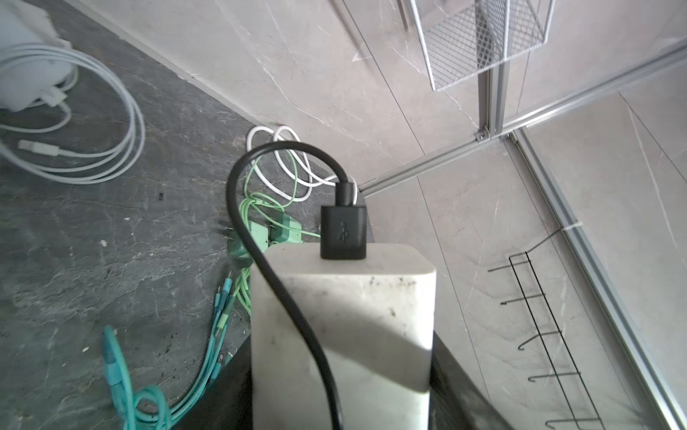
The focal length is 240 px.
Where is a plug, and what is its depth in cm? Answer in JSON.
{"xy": [344, 218], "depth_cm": 7.6}
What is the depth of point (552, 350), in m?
0.550
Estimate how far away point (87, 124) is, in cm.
22.0
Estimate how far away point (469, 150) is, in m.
0.713
